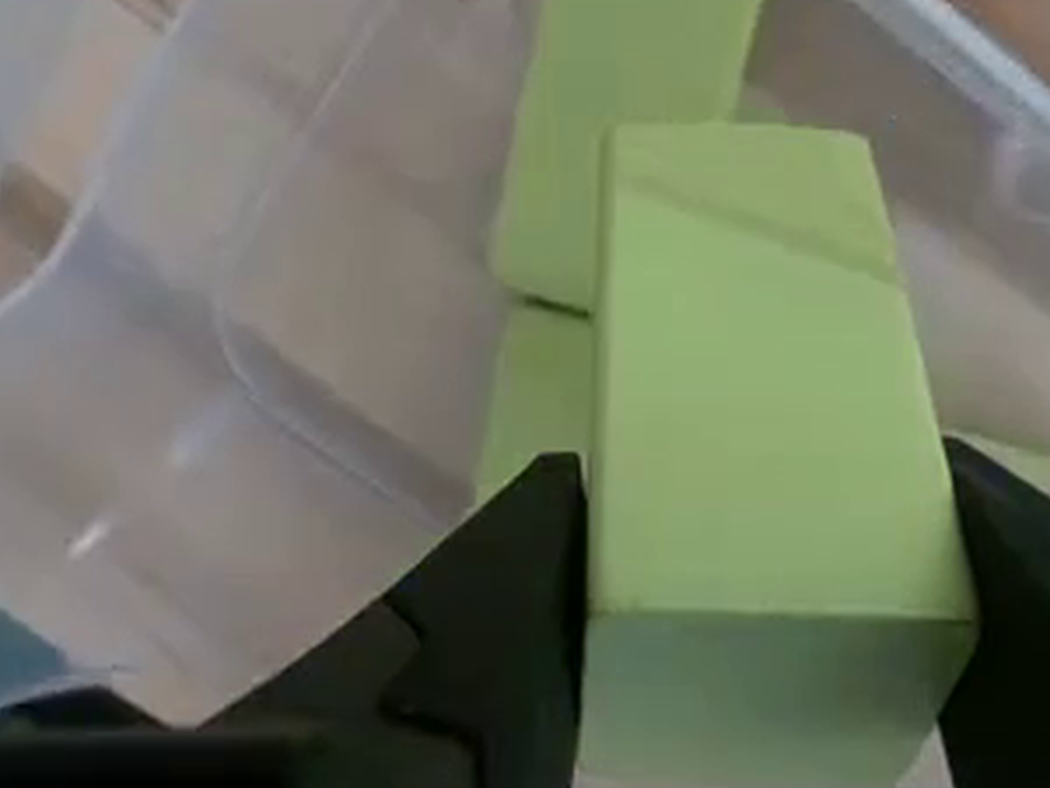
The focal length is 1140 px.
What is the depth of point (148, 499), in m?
0.22
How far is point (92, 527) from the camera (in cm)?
22.4
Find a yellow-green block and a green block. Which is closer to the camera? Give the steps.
Yellow-green block: at (540, 372), depth ≈ 15.9 cm
Green block: at (775, 558), depth ≈ 8.6 cm
Depths: 8.6 < 15.9
Closer: green block
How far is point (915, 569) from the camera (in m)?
0.09
